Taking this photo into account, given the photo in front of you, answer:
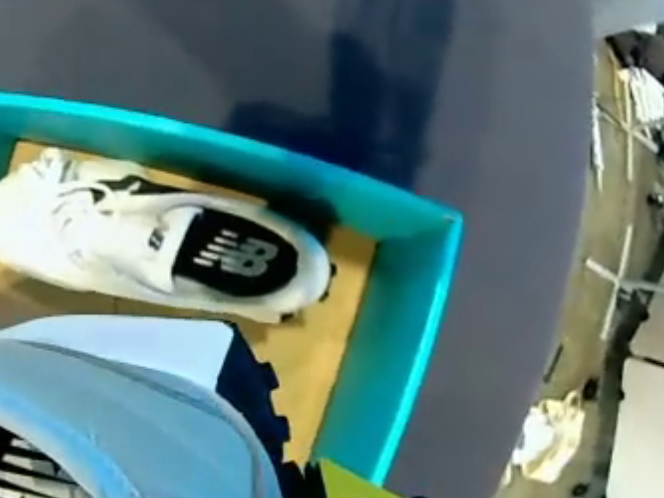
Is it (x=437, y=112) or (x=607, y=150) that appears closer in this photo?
(x=437, y=112)

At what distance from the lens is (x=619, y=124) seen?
1.411 metres

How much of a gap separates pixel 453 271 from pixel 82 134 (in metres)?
0.343

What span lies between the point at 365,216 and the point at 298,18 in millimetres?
223

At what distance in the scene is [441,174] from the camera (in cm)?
39.9

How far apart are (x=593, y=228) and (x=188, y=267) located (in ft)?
4.968

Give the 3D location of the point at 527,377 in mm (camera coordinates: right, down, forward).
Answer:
(223, 136, 422)

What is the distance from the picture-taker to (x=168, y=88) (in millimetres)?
347

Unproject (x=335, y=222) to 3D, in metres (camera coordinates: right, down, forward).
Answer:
(0.004, -0.023, 0.358)

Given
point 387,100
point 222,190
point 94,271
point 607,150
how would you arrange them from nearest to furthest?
point 94,271 → point 222,190 → point 387,100 → point 607,150

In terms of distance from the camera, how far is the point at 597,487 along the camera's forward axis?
1.392 m

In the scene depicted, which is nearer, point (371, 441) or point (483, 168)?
point (371, 441)

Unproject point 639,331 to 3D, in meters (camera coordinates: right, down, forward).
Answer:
(1.208, 0.270, 1.301)

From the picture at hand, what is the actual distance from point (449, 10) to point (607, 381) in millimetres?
1588

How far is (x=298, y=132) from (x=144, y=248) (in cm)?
19.1

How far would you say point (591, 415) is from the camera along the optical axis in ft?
4.493

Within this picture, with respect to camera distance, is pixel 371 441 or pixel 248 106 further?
pixel 248 106

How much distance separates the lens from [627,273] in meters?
1.408

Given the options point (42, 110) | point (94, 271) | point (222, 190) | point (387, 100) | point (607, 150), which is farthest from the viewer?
point (607, 150)

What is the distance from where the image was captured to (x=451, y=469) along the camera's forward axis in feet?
1.324

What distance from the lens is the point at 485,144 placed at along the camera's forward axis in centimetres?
41.1

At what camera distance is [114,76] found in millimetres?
336

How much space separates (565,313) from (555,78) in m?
1.128
